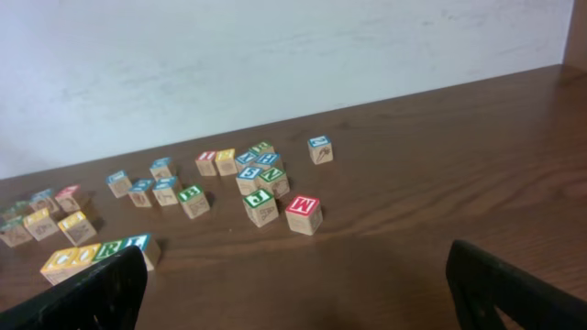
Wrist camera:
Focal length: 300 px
**Question:** How much space is there between your fingertips and the blue-edged cube @ [168, 186], in mm? Roughly is fine. Tell me briefly.
**Answer:** Estimated at 375 millimetres.

